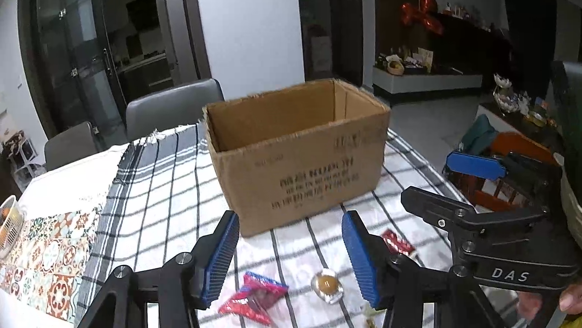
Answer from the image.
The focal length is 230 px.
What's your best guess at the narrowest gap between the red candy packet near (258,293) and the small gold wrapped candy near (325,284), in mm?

31 mm.

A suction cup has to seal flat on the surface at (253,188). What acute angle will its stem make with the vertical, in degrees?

88°.

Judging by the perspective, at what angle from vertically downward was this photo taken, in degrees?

52°.

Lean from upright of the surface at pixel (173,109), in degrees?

32°.

